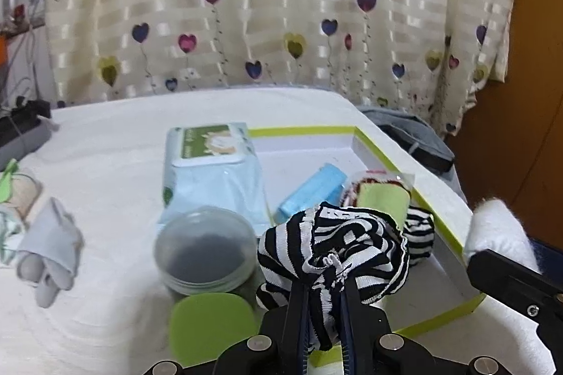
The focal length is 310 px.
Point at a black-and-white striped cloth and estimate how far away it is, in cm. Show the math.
Location: (325, 245)
Opposite edges: (305, 211), (380, 298)
Size in the image = √((380 − 305)² + (298 − 211)²) = 115 px
Physical size ≈ 4.8 cm
Depth = focal length × physical size ÷ size in the image = 310 × 4.8 ÷ 115 = 12.9 cm
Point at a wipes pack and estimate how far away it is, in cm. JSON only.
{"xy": [211, 166], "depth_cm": 23.6}
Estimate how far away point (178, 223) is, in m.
0.195
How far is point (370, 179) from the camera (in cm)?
26.0
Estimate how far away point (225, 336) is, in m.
0.140
